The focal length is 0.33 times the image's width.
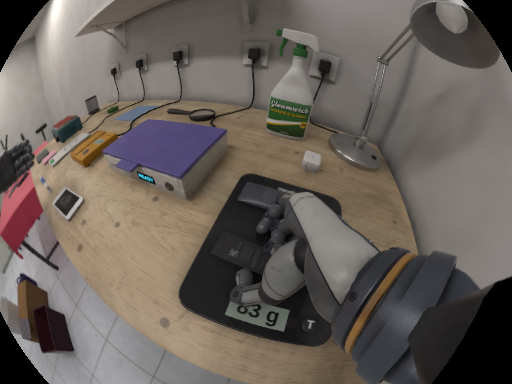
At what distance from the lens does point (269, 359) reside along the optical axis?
114mm

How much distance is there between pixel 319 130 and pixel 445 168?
379 mm

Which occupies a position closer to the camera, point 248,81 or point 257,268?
point 257,268

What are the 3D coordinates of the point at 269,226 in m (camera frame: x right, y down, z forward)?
(0.015, 0.039, 0.191)

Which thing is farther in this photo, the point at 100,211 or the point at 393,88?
the point at 393,88

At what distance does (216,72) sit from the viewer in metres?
0.50

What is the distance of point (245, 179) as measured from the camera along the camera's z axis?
0.877 ft

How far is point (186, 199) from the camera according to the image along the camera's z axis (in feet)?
0.80

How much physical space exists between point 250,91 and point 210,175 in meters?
0.41

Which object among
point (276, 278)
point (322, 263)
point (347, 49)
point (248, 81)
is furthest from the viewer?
point (248, 81)

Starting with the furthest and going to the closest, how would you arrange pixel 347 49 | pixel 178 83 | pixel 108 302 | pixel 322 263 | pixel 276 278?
pixel 178 83
pixel 347 49
pixel 108 302
pixel 276 278
pixel 322 263

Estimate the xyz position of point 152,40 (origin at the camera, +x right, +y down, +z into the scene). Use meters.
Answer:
(-0.444, -0.650, 0.422)

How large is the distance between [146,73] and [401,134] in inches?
41.12

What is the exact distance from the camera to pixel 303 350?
121 millimetres

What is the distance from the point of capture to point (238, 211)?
0.22 m

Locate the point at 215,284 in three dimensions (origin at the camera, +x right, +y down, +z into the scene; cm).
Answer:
(-4.2, 9.5, 15.5)

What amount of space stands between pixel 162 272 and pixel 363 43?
701 millimetres

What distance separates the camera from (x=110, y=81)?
1.960 ft

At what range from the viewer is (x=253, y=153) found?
35.2cm

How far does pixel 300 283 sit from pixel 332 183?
262 mm

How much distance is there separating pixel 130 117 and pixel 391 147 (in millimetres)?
930

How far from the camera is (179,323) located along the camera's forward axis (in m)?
0.13

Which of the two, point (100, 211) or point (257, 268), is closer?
point (257, 268)
